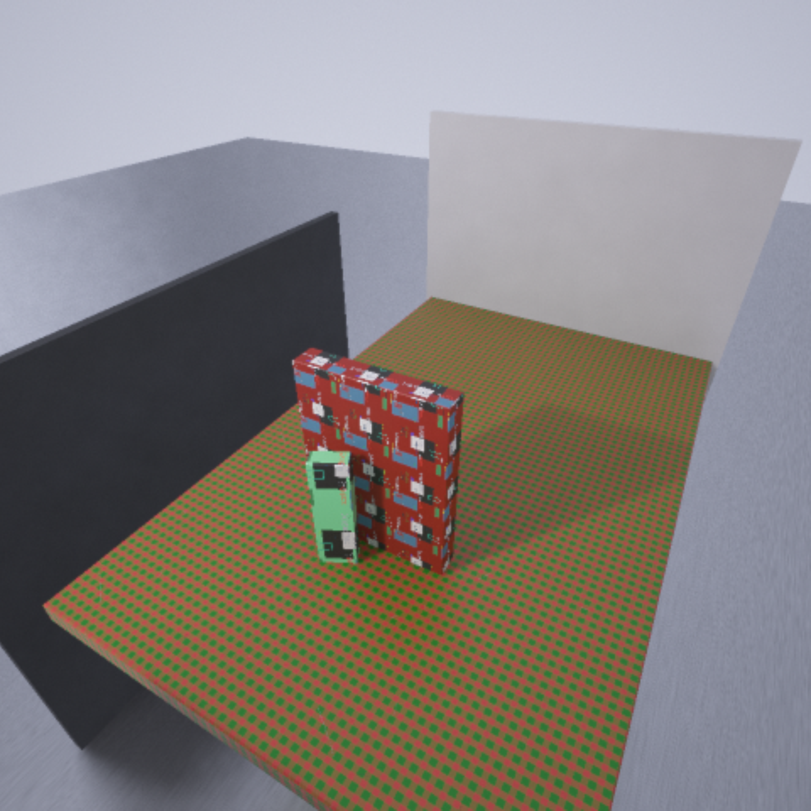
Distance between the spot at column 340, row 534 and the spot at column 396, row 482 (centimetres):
9
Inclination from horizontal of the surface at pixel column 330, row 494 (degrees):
90
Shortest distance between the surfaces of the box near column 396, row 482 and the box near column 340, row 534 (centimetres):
1
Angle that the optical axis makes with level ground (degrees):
35
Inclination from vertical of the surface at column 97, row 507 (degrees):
0
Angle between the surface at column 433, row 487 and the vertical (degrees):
0
